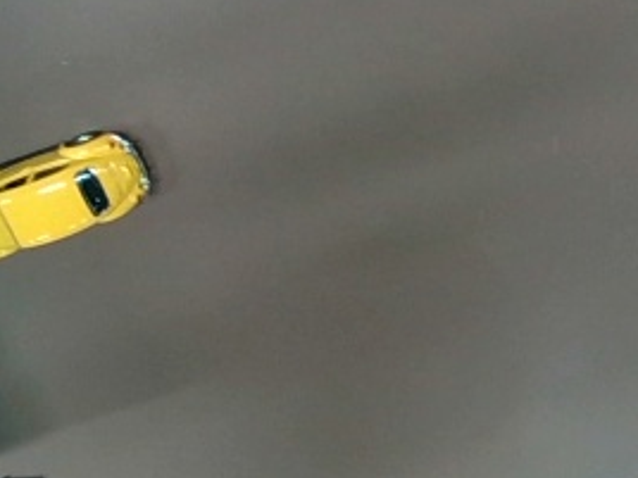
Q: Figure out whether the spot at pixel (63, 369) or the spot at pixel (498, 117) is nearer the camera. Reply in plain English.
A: Weighing the spot at pixel (498, 117) against the spot at pixel (63, 369) for camera distance, the nearer is the spot at pixel (498, 117).
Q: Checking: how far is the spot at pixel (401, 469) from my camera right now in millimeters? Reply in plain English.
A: Seen from the camera, the spot at pixel (401, 469) lies at a depth of 606 millimeters.
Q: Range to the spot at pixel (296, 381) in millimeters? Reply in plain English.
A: The spot at pixel (296, 381) appears at a camera distance of 574 millimeters.
